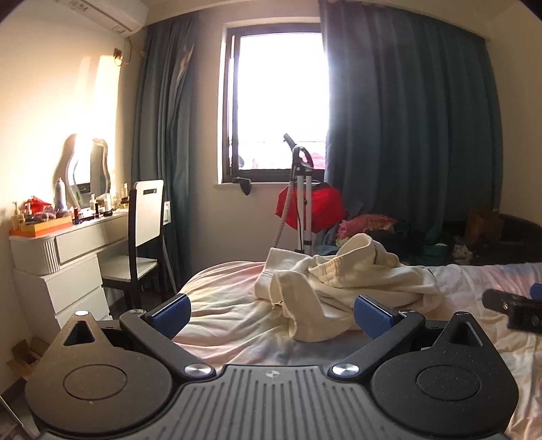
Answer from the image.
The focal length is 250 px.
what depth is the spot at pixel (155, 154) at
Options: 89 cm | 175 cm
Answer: 175 cm
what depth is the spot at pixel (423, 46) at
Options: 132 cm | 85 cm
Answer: 132 cm
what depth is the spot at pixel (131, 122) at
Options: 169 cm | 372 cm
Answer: 169 cm
